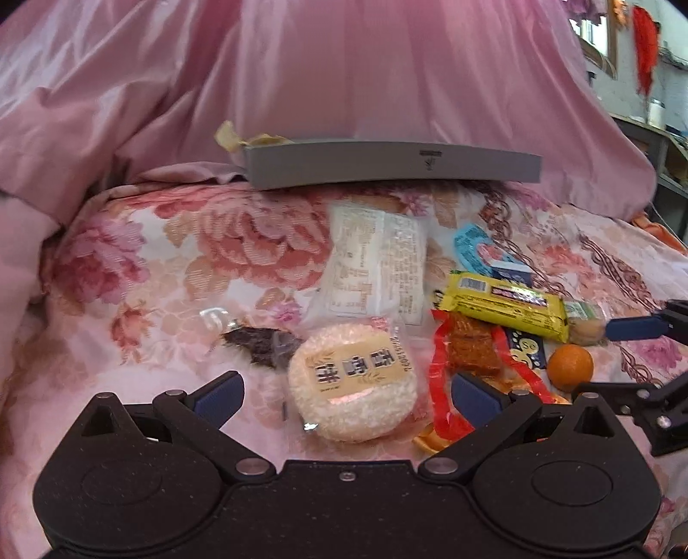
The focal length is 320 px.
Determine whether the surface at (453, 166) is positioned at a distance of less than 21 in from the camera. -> yes
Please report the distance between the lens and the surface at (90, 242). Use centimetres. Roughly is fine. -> I'd estimate 22 cm.
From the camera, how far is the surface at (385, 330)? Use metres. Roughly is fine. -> About 0.19 m from the camera.
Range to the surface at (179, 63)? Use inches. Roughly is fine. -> Around 13 in.
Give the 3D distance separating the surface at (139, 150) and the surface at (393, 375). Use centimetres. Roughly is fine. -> Roughly 35 cm.
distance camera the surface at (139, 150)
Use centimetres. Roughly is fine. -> Close to 28 cm.
